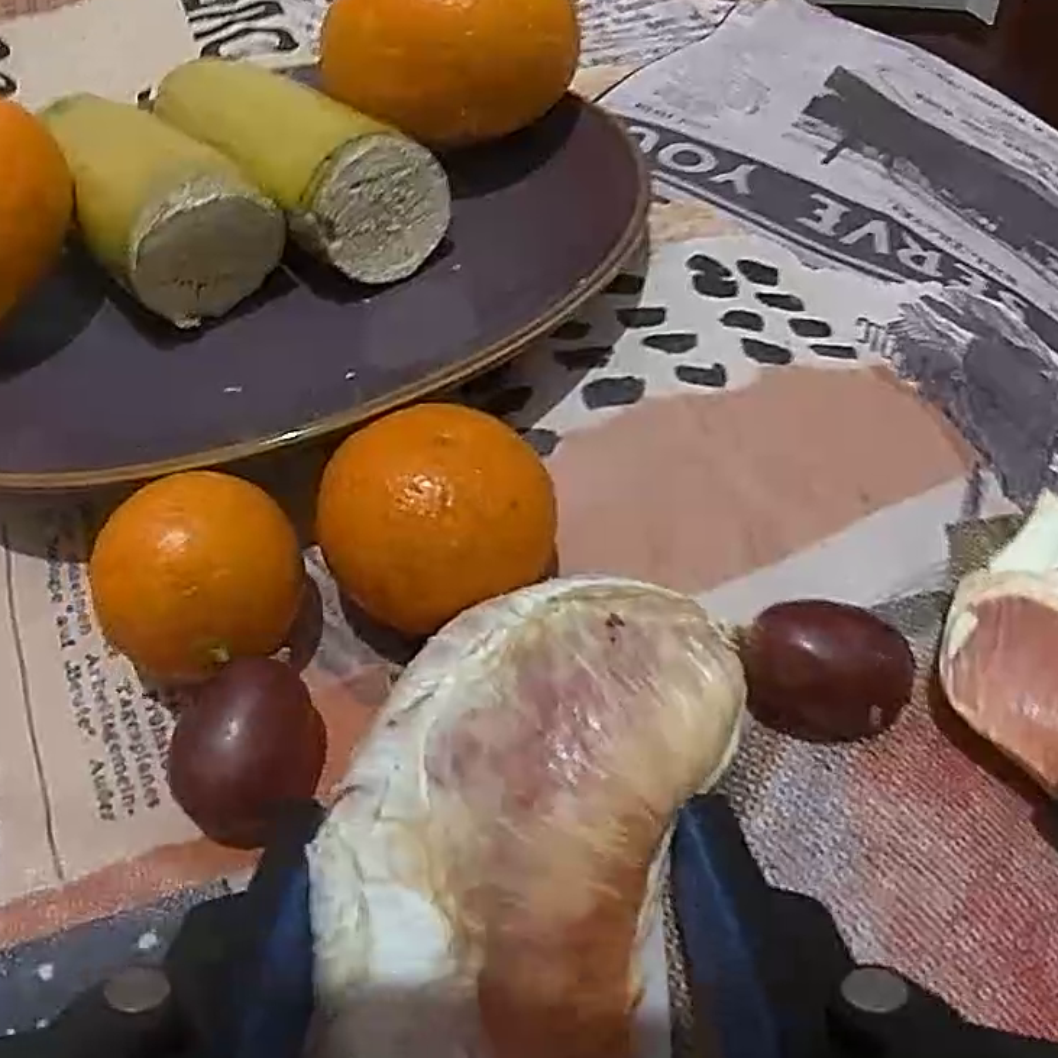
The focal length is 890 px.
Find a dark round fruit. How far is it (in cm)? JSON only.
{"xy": [825, 672], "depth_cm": 12.3}
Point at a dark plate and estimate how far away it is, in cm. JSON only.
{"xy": [86, 391], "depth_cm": 16.9}
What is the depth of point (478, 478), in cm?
12.9
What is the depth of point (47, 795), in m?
0.126
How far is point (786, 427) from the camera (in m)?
0.164
